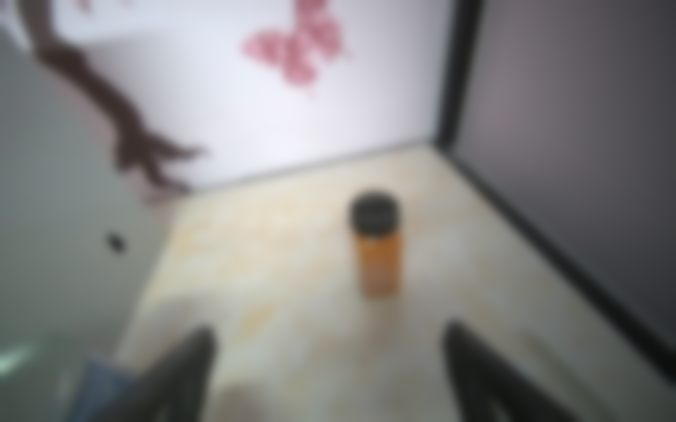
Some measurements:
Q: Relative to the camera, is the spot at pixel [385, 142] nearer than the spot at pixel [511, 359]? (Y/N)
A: N
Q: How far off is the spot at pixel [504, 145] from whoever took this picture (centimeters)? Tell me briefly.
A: I'd say 38 cm.
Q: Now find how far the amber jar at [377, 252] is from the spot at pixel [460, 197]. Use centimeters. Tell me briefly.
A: About 21 cm apart.
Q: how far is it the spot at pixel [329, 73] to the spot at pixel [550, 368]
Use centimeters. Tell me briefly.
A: Roughly 46 cm.
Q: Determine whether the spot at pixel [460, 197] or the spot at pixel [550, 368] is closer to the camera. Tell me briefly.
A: It looks like the spot at pixel [550, 368] is nearer.
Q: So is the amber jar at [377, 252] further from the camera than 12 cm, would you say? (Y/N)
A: Y
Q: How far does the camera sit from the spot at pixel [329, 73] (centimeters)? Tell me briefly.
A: I'd say 44 cm.
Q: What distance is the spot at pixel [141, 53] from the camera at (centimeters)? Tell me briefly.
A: It's about 38 cm away.
